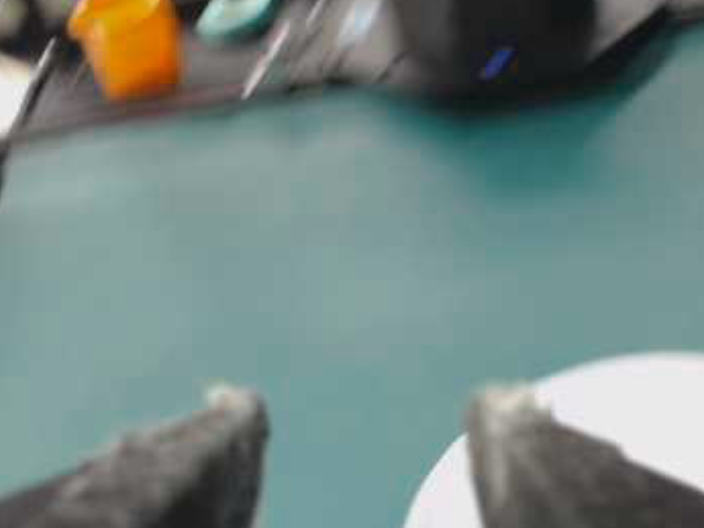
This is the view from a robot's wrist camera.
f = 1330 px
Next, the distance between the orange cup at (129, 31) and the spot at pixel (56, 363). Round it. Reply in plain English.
The direct distance between the orange cup at (129, 31) and the spot at pixel (56, 363) works out to 0.26m.
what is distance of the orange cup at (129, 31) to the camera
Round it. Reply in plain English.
The orange cup at (129, 31) sits 0.82m from the camera.
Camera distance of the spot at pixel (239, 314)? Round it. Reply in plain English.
In this image, the depth of the spot at pixel (239, 314) is roughly 0.64m.
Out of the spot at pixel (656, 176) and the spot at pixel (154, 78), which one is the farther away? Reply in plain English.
When the spot at pixel (656, 176) and the spot at pixel (154, 78) are compared by camera distance, the farther is the spot at pixel (154, 78).
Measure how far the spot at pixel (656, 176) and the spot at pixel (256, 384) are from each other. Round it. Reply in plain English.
Between the spot at pixel (656, 176) and the spot at pixel (256, 384), the distance is 0.22m.
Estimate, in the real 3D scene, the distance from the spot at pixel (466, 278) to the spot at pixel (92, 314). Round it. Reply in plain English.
The distance separating the spot at pixel (466, 278) and the spot at pixel (92, 314) is roughly 0.19m.
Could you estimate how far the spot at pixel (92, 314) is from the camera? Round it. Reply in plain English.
Looking through the camera, the spot at pixel (92, 314) is about 0.67m away.
